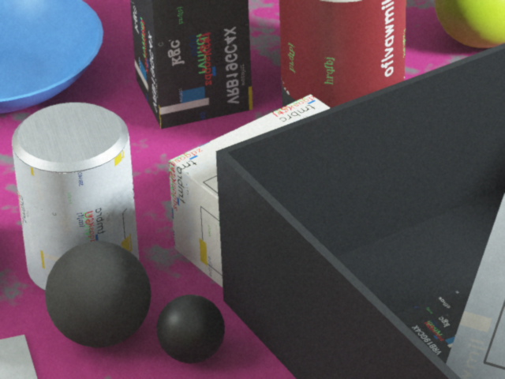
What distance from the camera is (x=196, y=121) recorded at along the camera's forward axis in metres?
1.497

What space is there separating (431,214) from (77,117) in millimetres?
253

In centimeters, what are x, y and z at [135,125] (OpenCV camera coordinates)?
(-8.5, -4.6, 149.6)

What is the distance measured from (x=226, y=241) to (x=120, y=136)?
0.308 ft

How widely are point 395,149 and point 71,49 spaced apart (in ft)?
1.074

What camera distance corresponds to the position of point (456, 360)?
3.986 feet

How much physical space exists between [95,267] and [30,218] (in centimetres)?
7.2

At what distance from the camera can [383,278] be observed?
1343 mm

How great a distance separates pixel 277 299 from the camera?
125.6 centimetres

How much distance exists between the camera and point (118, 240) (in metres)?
1.322

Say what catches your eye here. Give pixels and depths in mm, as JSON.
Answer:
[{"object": "can", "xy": [72, 183], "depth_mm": 1279}]

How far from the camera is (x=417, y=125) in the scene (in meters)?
1.338

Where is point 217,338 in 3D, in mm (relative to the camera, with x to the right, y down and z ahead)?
(-22, 92, 1268)

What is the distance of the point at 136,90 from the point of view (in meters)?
1.533

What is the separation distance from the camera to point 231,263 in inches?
51.22

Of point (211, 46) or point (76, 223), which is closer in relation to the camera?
point (76, 223)

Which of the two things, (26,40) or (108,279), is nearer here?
(108,279)

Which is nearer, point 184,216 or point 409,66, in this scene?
point 184,216
